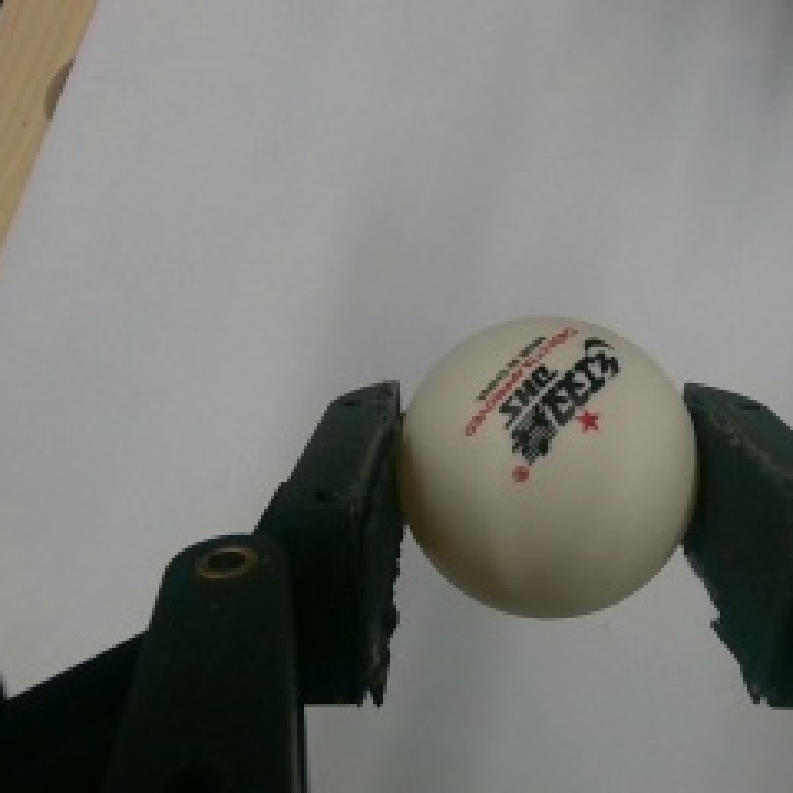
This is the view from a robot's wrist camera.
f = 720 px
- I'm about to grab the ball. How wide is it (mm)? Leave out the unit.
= 34
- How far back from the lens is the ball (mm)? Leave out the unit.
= 75
